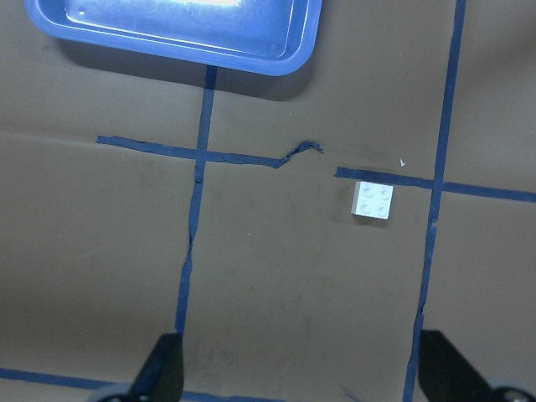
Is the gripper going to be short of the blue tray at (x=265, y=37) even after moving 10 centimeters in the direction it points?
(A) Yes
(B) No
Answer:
A
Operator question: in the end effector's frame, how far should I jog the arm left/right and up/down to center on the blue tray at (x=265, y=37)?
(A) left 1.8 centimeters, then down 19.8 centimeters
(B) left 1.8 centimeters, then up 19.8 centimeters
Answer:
B
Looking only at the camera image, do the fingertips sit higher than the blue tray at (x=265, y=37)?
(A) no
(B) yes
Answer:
A
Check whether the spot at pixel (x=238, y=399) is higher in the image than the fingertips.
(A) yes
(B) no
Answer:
B
